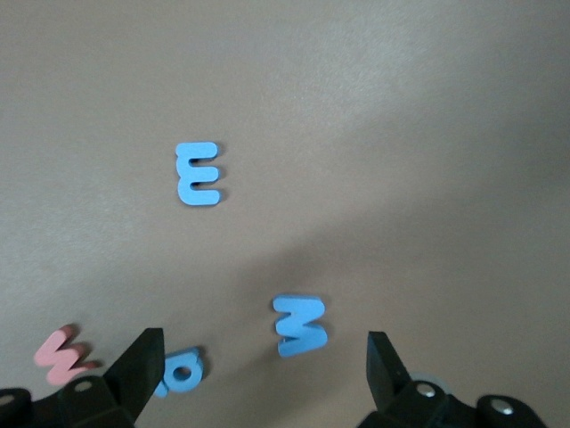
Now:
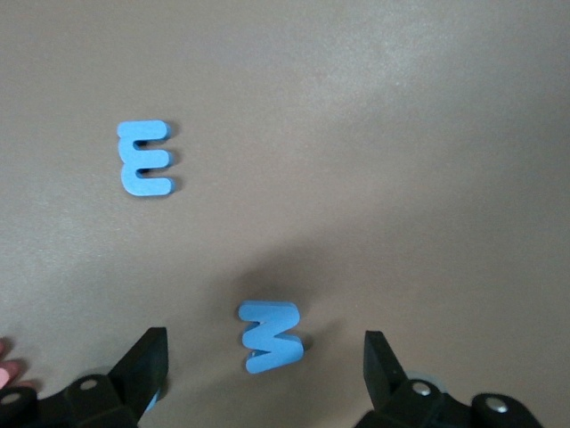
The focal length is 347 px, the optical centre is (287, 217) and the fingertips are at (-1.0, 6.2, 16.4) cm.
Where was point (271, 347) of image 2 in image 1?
[300, 334]
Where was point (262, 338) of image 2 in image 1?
[292, 326]
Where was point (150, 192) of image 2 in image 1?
[201, 201]
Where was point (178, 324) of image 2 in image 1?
[220, 314]
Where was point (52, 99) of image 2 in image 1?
[120, 123]
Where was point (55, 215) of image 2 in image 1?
[118, 220]
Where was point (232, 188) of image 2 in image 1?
[268, 198]
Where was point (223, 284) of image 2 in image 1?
[260, 280]
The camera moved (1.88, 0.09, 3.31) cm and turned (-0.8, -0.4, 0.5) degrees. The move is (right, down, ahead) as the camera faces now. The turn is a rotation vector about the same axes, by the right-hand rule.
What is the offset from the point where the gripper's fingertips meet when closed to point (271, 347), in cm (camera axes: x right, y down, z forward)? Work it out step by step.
In image 1: (300, 334)
Lens distortion: small
Corrected for the turn = (300, 334) rotated by (0.8, 0.4, -0.5) degrees = (303, 329)
Parallax in x = 303 − 271 = 32 px
Pixels from centre = 303 − 287 = 16 px
Depth = (focal length × move right − pixels from centre × move ahead) / parallax = (347 × 1.88 − 16 × 3.31) / 32 = (652.36 − 52.96) / 32 = 599.4 / 32 = 18.7 cm
Right of the camera = (x − centre x) × depth / focal length = (271 − 287) × 18.7 / 347 = -0.9 cm
Down from the camera = (y − centre y) × depth / focal length = (347 − 217) × 18.7 / 347 = 7.0 cm
Offset = (right, down, depth) − fingertips = (-0.9, 7.0, 18.7) − (-1.0, 6.2, 16.4) = (0.1, 0.8, 2.3) cm
Between the fingers? no
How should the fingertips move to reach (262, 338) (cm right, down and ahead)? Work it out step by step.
In image 1: (292, 326)
Lens distortion: small
Corrected for the turn = (292, 326) rotated by (0.8, 0.4, -0.5) degrees = (295, 321)
Parallax in x = 295 − 262 = 33 px
Pixels from centre = 295 − 287 = 8 px
Depth = (focal length × move right − pixels from centre × move ahead) / parallax = (347 × 1.88 − 8 × 3.31) / 33 = (652.36 − 26.48) / 33 = 625.88 / 33 = 19.0 cm
Right of the camera = (x − centre x) × depth / focal length = (262 − 287) × 19.0 / 347 = -1.4 cm
Down from the camera = (y − centre y) × depth / focal length = (338 − 217) × 19.0 / 347 = 6.6 cm
Offset = (right, down, depth) − fingertips = (-1.4, 6.6, 19.0) − (-1.0, 6.2, 16.4) = (-0.4, 0.4, 2.6) cm
Between the fingers? no
